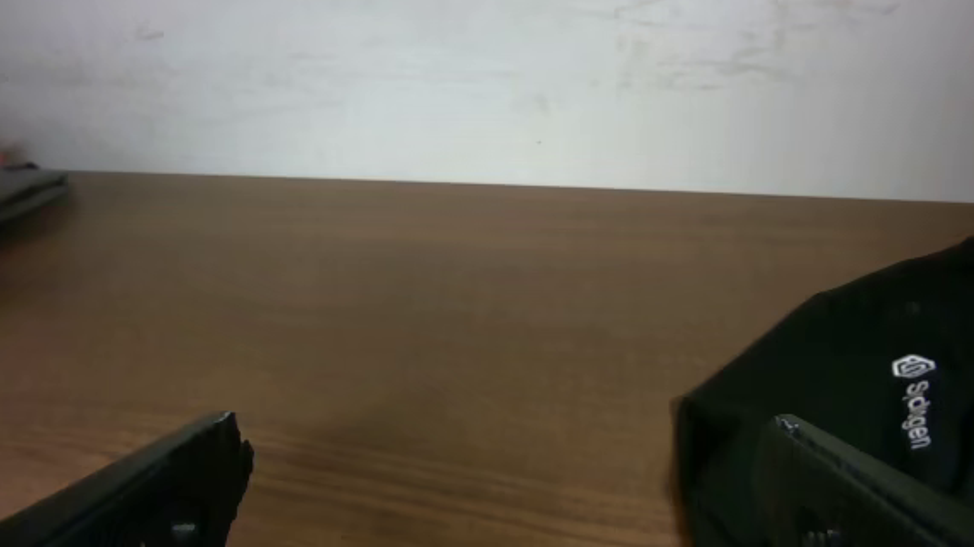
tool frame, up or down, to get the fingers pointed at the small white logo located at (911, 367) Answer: down
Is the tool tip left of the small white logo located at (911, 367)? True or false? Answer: True.
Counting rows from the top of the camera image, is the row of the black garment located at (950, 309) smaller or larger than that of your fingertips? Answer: Smaller.
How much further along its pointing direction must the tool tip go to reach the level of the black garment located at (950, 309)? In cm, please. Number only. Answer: 25
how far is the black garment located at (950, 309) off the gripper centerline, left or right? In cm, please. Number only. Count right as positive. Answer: +30
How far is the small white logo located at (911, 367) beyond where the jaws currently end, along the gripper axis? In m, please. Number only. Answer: 0.20
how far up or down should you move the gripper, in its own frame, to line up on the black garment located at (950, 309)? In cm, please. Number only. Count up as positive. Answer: -13
